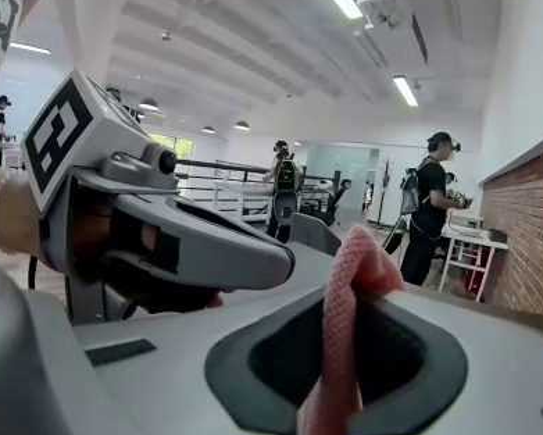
* **camera depth of pixel <474, 295>:** 166 cm
* **pixel <193, 39> distance to camera:** 311 cm
* **depth at pixel <253, 81>:** 459 cm
